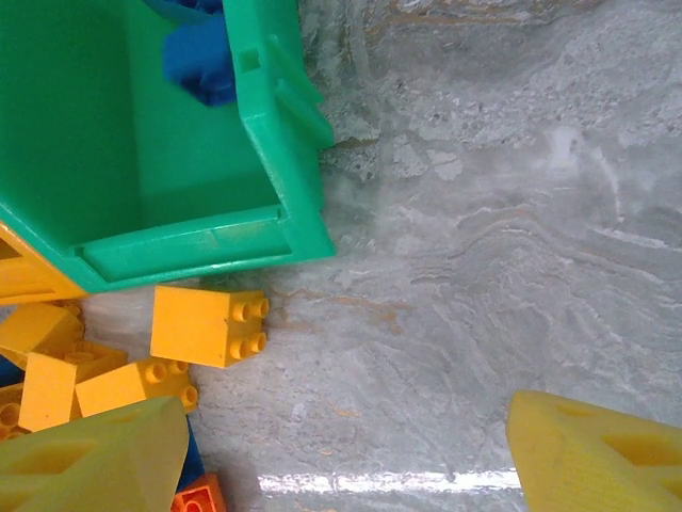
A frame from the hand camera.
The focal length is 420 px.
The TCP must translate sideways to align with the yellow lego, by 2.3 inches to the left.
From the fingertips, the distance to the green bin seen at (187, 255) comes to 4.2 inches.
